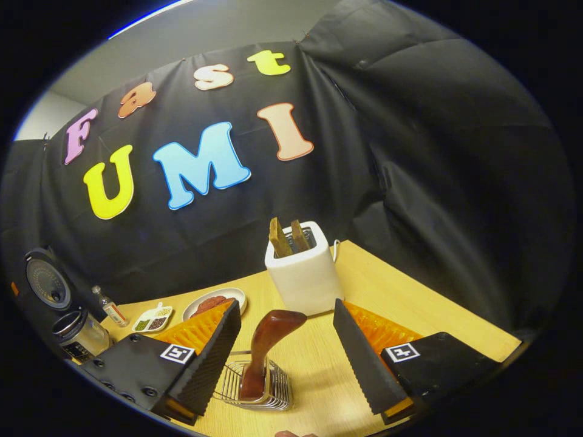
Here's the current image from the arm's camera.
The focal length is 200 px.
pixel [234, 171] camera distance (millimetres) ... 712
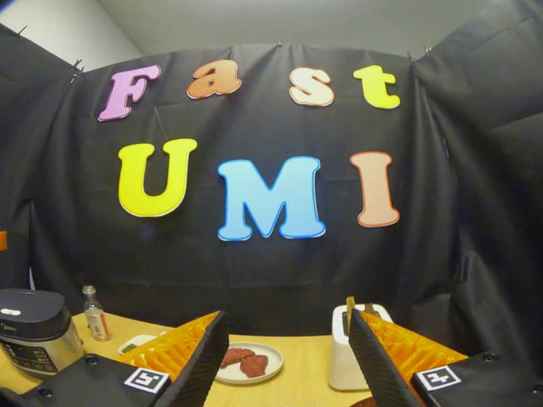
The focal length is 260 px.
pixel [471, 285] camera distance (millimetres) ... 614
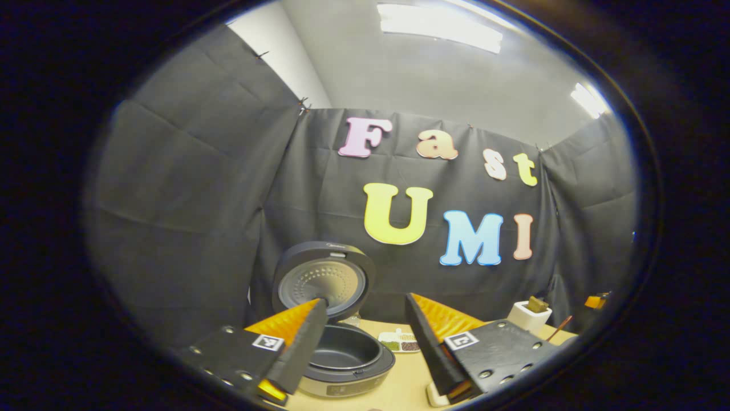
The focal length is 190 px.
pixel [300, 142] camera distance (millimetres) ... 1031
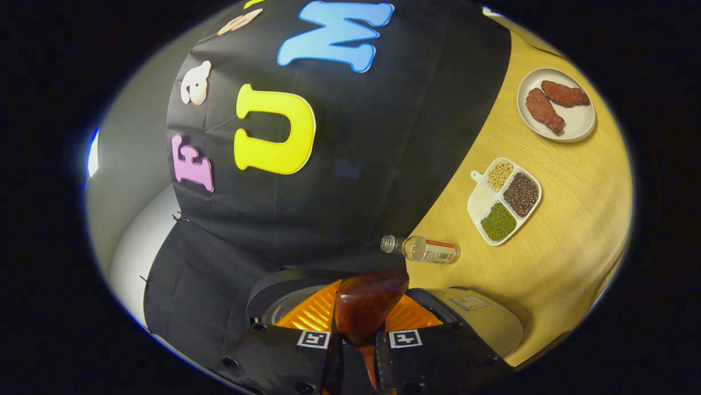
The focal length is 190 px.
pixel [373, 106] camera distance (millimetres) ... 450
